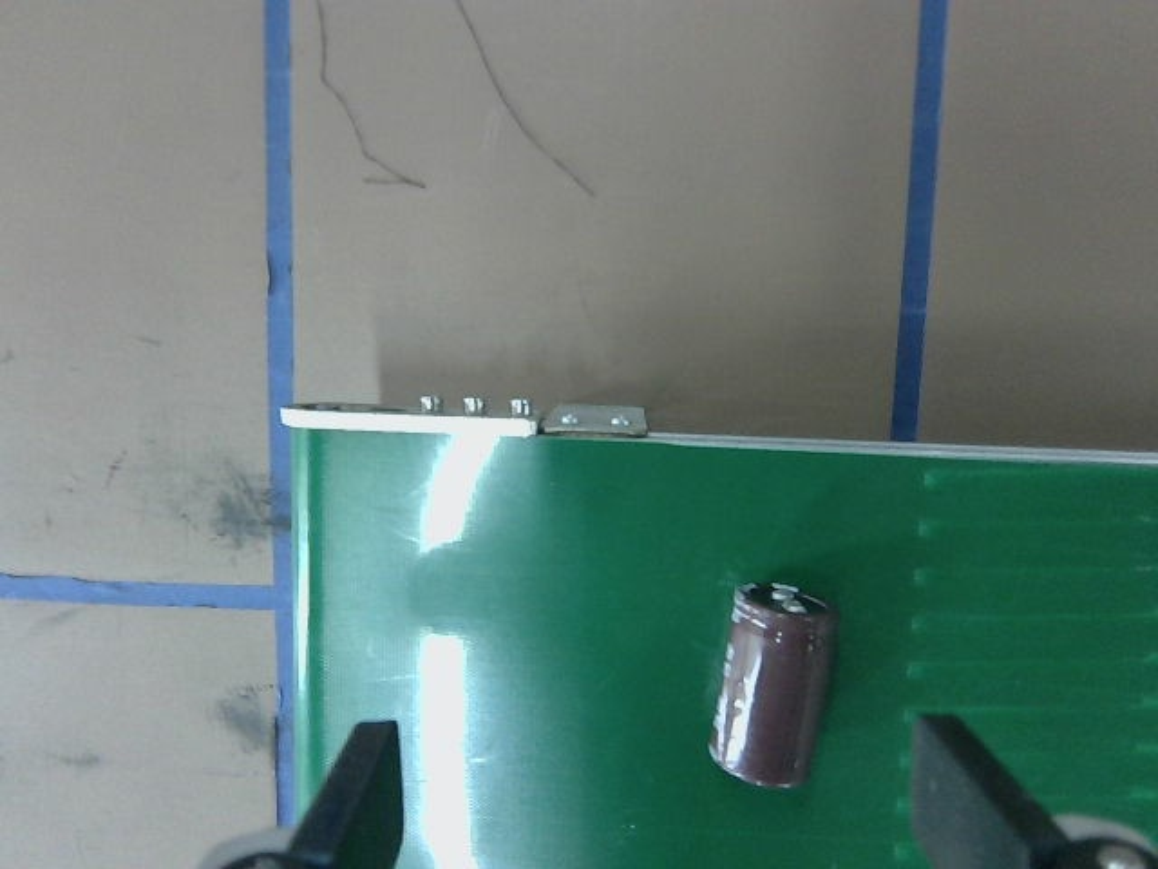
- object length the capacitor: 0.06 metres
- the capacitor breadth: 0.03 metres
- the capacitor depth: 0.25 metres
